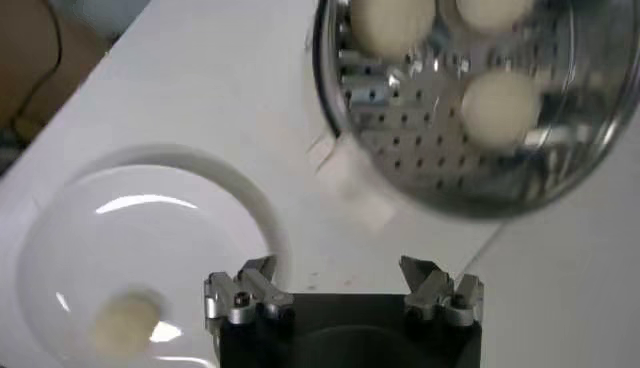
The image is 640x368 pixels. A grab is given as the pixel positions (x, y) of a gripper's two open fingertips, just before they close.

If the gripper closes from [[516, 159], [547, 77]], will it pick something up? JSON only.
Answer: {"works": false, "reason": "slips"}

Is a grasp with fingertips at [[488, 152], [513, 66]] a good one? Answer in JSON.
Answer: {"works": true}

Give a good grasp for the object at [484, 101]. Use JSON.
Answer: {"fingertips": [[478, 149], [510, 66]]}

